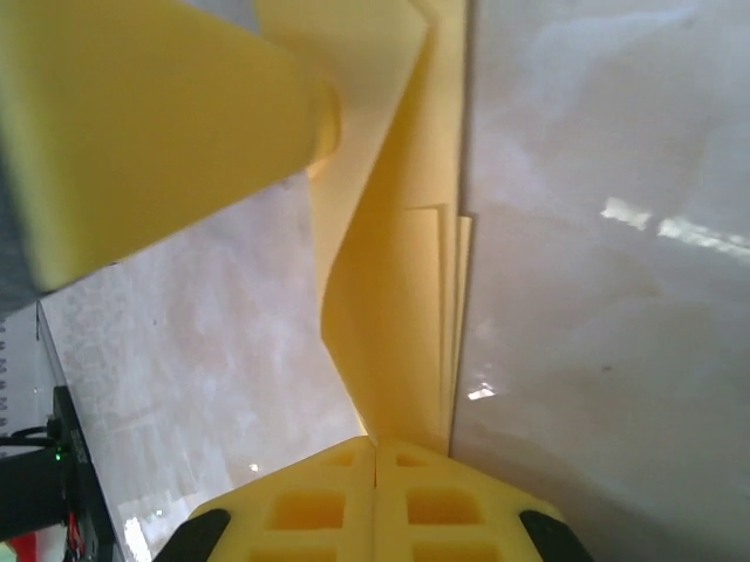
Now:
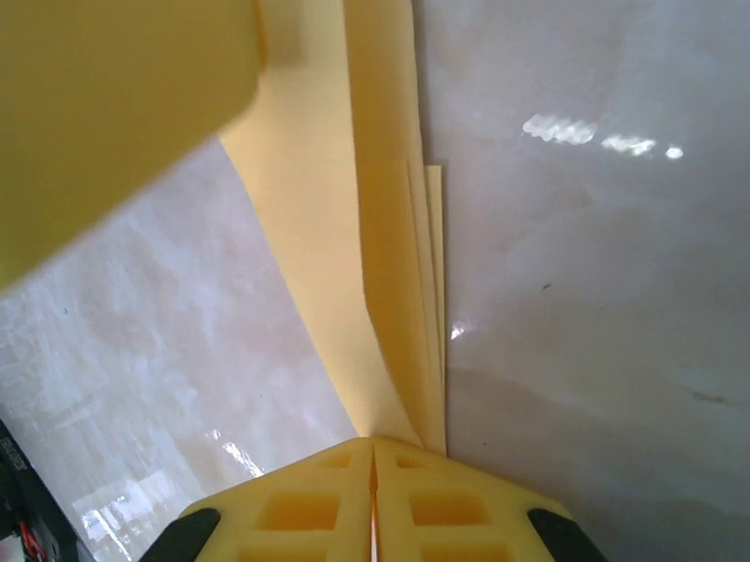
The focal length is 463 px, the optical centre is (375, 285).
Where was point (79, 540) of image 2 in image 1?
[116, 542]
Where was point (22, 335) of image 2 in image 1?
[116, 338]
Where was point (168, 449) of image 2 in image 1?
[218, 467]
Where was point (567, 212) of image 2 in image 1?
[636, 299]
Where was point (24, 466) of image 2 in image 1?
[85, 460]
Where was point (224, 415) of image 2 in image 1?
[277, 444]
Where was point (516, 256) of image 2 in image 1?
[580, 335]
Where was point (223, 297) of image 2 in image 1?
[297, 332]
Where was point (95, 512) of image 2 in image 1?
[137, 518]
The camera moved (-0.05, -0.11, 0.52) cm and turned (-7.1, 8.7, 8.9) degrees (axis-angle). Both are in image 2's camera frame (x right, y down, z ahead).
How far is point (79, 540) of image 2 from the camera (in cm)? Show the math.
Match in image 1: (116, 542)
Lens distortion: small
Without the rotation = (116, 542) rotated by (7.1, -8.7, -8.9) degrees = (78, 534)
Parallax in y = 534 - 540 = -6 px, too small to triangulate
Depth by eye ≈ 29.3 cm
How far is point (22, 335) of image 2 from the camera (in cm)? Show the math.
Match in image 1: (116, 338)
Lens distortion: small
Without the rotation = (116, 338) rotated by (7.1, -8.7, -8.9) degrees = (27, 332)
Parallax in x = 27 - 22 = 5 px, too small to triangulate
Depth by eye ≈ 25.4 cm
